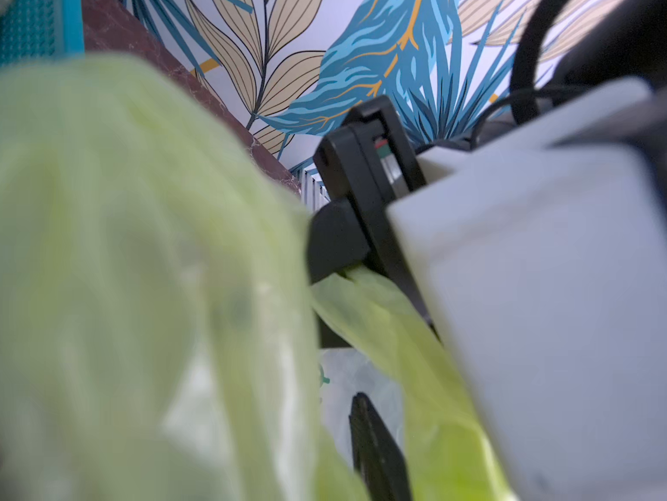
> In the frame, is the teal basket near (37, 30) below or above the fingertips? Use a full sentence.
The teal basket near (37, 30) appears above the fingertips in the frame.
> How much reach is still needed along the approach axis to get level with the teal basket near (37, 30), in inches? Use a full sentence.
Counting only the direction the gripper points, the teal basket near (37, 30) is ahead of the jaw tips by 9.5 inches.
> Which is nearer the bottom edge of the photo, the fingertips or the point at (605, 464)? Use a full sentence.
The point at (605, 464) is nearer the bottom of the photo than the fingertips.
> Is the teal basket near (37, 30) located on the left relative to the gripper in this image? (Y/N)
Y
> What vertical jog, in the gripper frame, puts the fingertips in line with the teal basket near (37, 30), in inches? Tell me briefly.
It's 5.0 inches up in the gripper's frame.
